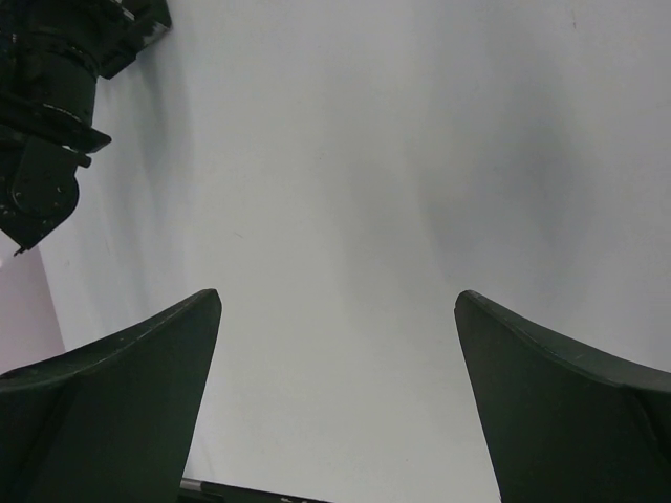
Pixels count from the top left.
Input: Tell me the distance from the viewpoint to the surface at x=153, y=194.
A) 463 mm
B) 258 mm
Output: A) 463 mm
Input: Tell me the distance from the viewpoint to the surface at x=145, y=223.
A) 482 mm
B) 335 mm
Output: A) 482 mm
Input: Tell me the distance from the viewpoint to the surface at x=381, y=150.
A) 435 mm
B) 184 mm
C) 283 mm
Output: C) 283 mm
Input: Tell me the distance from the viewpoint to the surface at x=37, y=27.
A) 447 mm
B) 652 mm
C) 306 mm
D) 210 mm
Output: C) 306 mm
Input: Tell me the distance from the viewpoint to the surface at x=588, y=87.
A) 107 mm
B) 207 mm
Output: B) 207 mm
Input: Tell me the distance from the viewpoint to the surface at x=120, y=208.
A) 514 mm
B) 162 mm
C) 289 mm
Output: A) 514 mm
